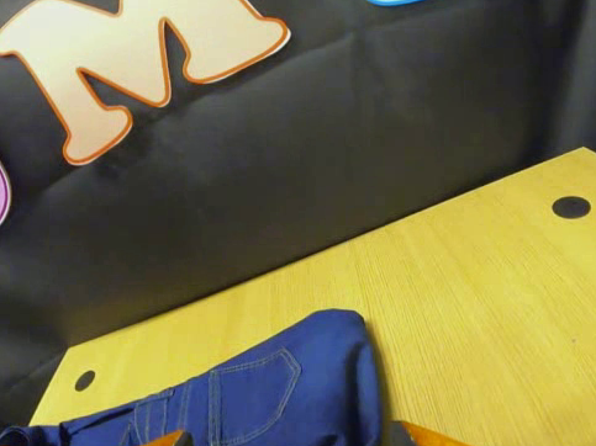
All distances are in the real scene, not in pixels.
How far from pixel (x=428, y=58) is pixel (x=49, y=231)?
I get 65.9cm.

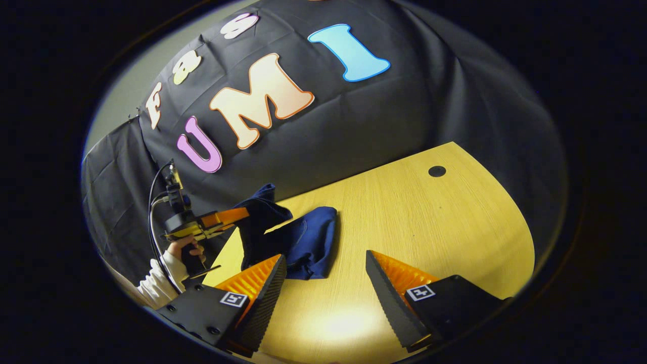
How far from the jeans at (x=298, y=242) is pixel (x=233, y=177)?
I get 50.9cm.

